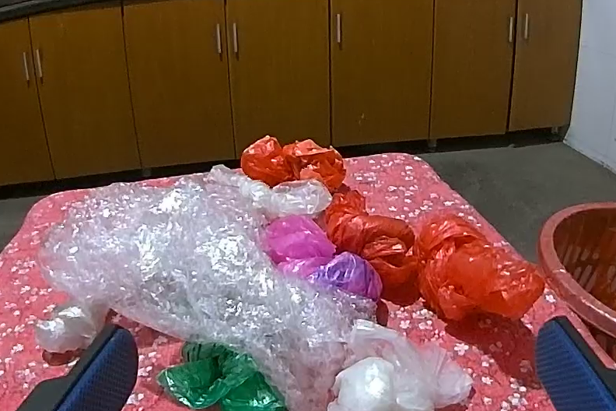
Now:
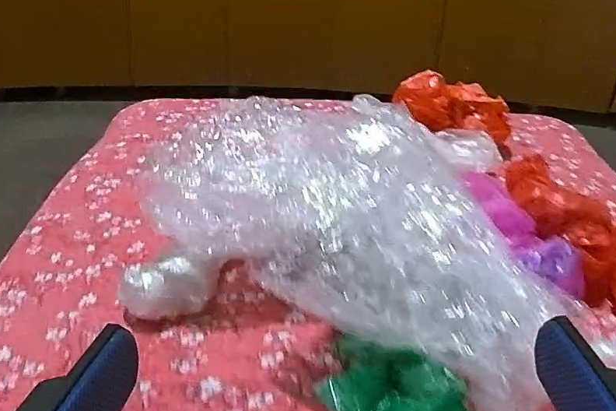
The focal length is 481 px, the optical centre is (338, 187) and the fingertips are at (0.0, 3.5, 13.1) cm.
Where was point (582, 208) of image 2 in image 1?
[378, 226]
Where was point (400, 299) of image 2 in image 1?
[196, 307]
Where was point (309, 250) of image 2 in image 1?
[139, 283]
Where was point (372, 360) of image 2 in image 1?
[199, 357]
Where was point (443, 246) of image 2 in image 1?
[221, 268]
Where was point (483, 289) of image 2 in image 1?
[251, 295]
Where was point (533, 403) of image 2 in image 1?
[321, 375]
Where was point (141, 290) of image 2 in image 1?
[50, 333]
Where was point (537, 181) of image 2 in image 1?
[343, 212]
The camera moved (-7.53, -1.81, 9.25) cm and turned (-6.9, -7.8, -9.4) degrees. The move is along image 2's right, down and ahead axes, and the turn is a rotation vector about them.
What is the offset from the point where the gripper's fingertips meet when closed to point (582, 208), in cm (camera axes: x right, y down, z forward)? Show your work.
In image 1: (378, 226)
Lens distortion: too large to triangulate
Depth by eye ≈ 28.2 cm
Right of the camera ≈ 15.8 cm
Down from the camera ≈ 1.3 cm
From the fingertips = (right, down, depth) − fingertips = (15.8, 1.3, 28.2) − (0.0, 3.5, 13.1) = (15.8, -2.2, 15.1) cm
Is that point where the fingertips would close? no
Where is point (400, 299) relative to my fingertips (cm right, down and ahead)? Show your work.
In image 1: (196, 307)
Lens distortion: too large to triangulate
Depth by eye ≈ 17.8 cm
Right of the camera = (x − centre x) × depth / focal length = (400 − 338) × 17.8 / 481 = 2.3 cm
Down from the camera = (y − centre y) × depth / focal length = (299 − 187) × 17.8 / 481 = 4.1 cm
From the fingertips = (right, down, depth) − fingertips = (2.3, 4.1, 17.8) − (0.0, 3.5, 13.1) = (2.3, 0.6, 4.7) cm
Is that point where the fingertips would close? no
